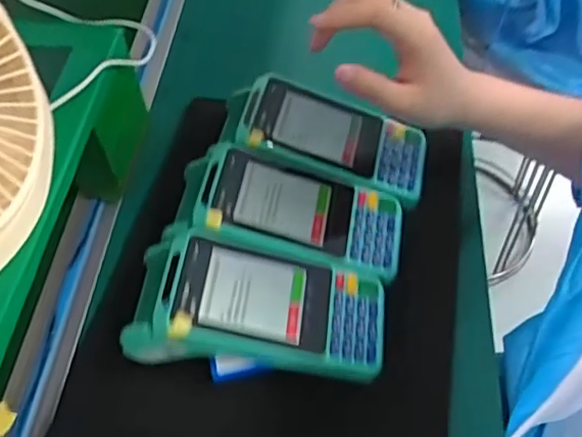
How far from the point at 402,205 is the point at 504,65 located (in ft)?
1.352

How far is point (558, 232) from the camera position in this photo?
1182mm

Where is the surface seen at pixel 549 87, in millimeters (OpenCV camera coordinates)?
(347, -176, 821)

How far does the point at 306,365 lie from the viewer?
395 millimetres

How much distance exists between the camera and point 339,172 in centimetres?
47.2

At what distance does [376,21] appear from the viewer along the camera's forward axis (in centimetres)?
38.2

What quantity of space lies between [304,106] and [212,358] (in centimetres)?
21.5

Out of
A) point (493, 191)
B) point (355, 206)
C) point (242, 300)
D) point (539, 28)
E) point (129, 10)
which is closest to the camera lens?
point (242, 300)

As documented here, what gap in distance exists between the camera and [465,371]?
0.418 metres

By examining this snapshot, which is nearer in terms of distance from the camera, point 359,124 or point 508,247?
point 359,124

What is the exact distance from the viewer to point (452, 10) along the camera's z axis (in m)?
0.848

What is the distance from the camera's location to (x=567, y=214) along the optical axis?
118.3cm

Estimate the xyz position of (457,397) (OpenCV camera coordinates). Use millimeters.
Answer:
(112, 120, 410)

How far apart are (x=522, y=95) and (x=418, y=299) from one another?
0.170 meters

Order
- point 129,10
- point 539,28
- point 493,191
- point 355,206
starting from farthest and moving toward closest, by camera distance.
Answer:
point 493,191, point 129,10, point 539,28, point 355,206

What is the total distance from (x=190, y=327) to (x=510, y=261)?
3.194 feet

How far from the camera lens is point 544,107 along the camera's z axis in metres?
0.455

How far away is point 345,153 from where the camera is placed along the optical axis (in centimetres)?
47.9

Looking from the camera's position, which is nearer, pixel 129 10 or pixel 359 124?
pixel 359 124

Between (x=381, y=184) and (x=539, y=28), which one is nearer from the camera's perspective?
(x=381, y=184)

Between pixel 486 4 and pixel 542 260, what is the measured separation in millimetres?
594

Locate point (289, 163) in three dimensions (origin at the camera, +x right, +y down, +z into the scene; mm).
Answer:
(-1, -41, 465)

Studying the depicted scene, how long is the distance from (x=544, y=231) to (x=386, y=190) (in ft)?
2.738
